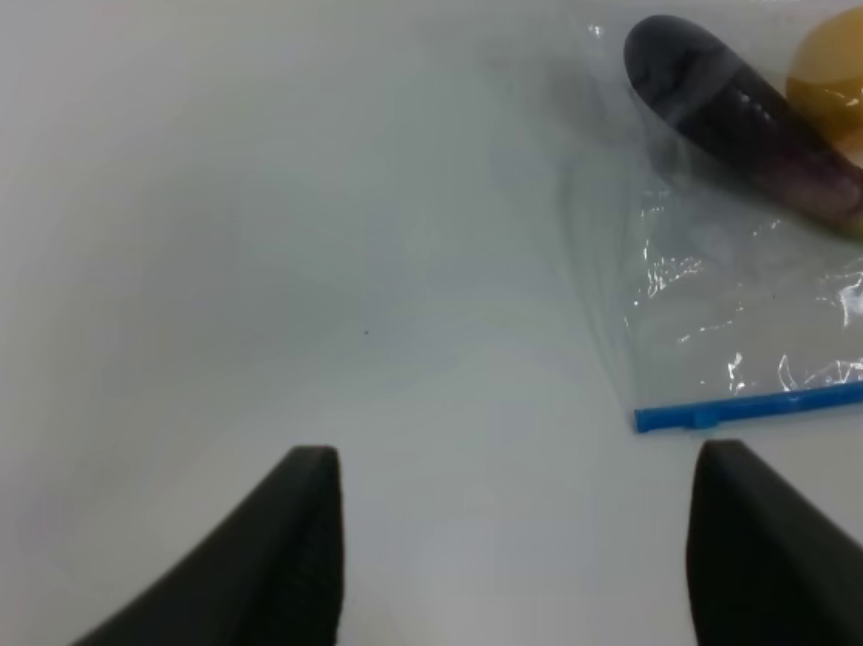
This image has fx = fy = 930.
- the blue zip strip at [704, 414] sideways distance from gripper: 75 mm right.
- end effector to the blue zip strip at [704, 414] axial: 195 mm.
